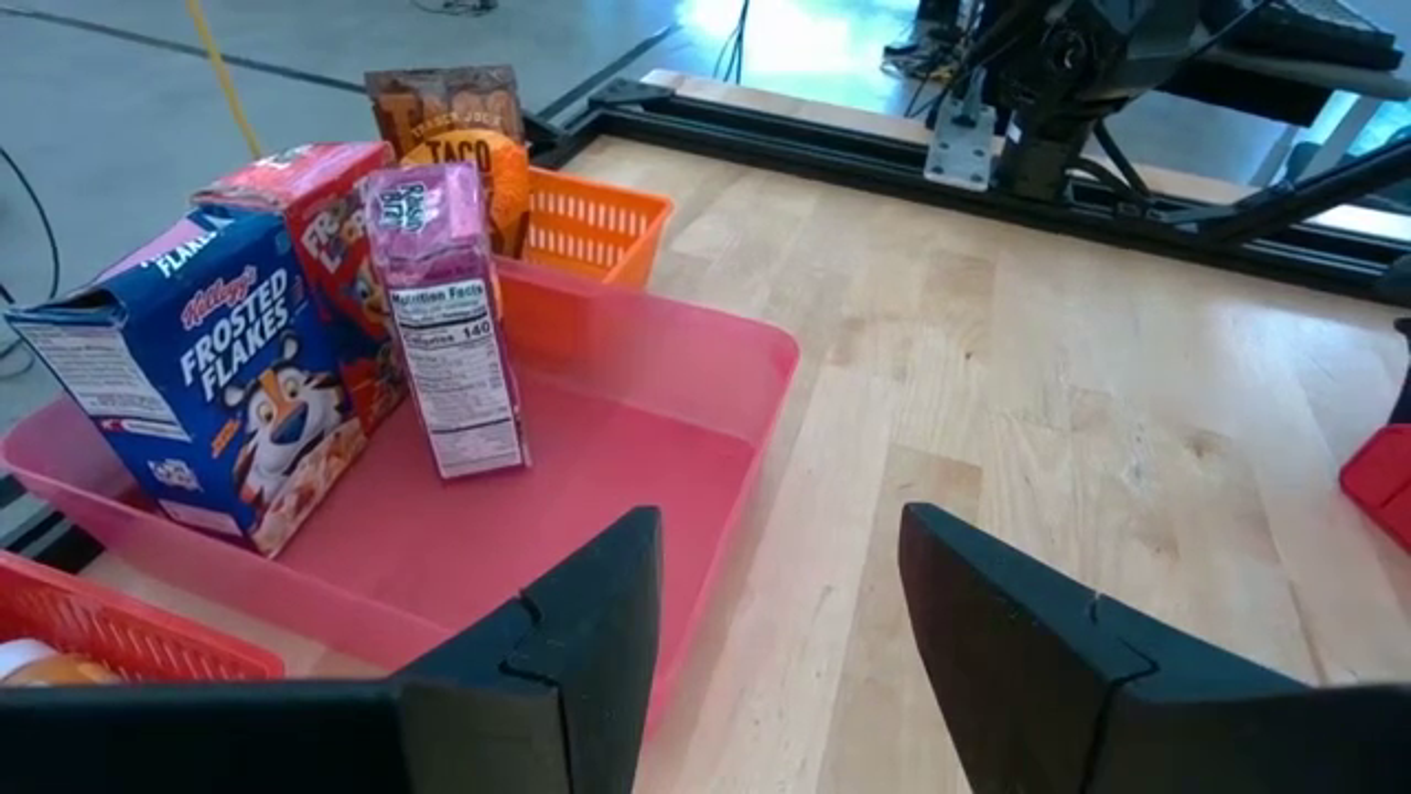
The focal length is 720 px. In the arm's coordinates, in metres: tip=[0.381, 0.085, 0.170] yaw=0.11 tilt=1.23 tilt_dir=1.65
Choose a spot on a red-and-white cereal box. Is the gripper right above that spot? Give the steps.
Red-and-white cereal box: pixel (309, 223)
Going straight down, the gripper lands: below the image
Offset right in the image: about -0.162 m
Offset up in the image: about 0.185 m
Image right, in the arm's axes = (cos(yaw), sin(yaw)) = (cos(0.11), sin(0.11)) = (0.994, 0.110)
Image up, in the arm's axes = (-sin(yaw), cos(yaw)) = (-0.110, 0.994)
Move = offset right * image right + offset up * image up = -0.162 * (0.994, 0.110) + 0.185 * (-0.110, 0.994) = (-0.181, 0.166) m
Target = tip + move = (0.381, 0.085) + (-0.181, 0.166) = (0.200, 0.251) m
Distance to move = sqrt((-0.181)^2 + 0.166^2) = 0.246 m
Lined up (within 0.02 m)? 0.246 >= 0.02, so no
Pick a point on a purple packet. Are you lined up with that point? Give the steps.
Purple packet: pixel (442, 320)
Going straight down, the gripper lands: below the image
Offset right in the image: about -0.103 m
Offset up in the image: about 0.148 m
Image right, in the arm's axes = (cos(yaw), sin(yaw)) = (cos(0.11), sin(0.11)) = (0.994, 0.110)
Image up, in the arm's axes = (-sin(yaw), cos(yaw)) = (-0.110, 0.994)
Move = offset right * image right + offset up * image up = -0.103 * (0.994, 0.110) + 0.148 * (-0.110, 0.994) = (-0.119, 0.136) m
Target = tip + move = (0.381, 0.085) + (-0.119, 0.136) = (0.262, 0.221) m
Distance to move = sqrt((-0.119)^2 + 0.136^2) = 0.181 m
Lined up (within 0.02 m)? 0.181 >= 0.02, so no
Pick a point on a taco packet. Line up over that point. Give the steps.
Taco packet: pixel (453, 133)
Going straight down, the gripper lands: below the image
Offset right in the image: about -0.147 m
Offset up in the image: about 0.325 m
Image right, in the arm's axes = (cos(yaw), sin(yaw)) = (cos(0.11), sin(0.11)) = (0.994, 0.110)
Image up, in the arm's axes = (-sin(yaw), cos(yaw)) = (-0.110, 0.994)
Move = offset right * image right + offset up * image up = -0.147 * (0.994, 0.110) + 0.325 * (-0.110, 0.994) = (-0.182, 0.307) m
Target = tip + move = (0.381, 0.085) + (-0.182, 0.307) = (0.199, 0.392) m
Distance to move = sqrt((-0.182)^2 + 0.307^2) = 0.357 m
Lined up before the move (within 0.02 m)? 0.357 >= 0.02, so no
